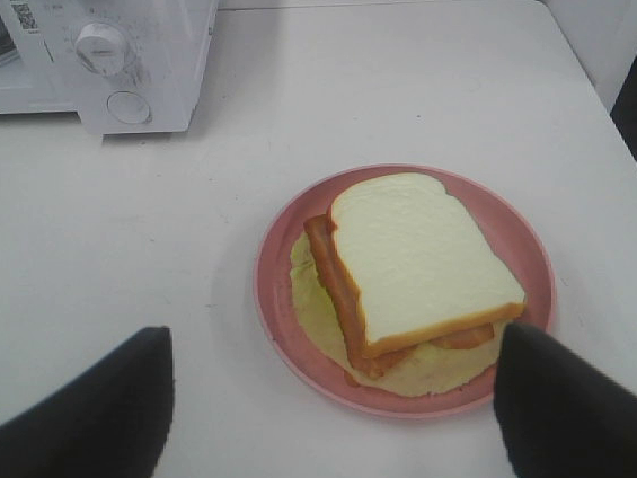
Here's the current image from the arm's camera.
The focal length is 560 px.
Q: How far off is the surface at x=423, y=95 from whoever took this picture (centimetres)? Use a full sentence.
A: Looking through the camera, the surface at x=423, y=95 is about 56.7 centimetres away.
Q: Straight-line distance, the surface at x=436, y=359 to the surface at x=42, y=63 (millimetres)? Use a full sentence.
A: The surface at x=42, y=63 lies at a distance from the surface at x=436, y=359 of about 384 millimetres.
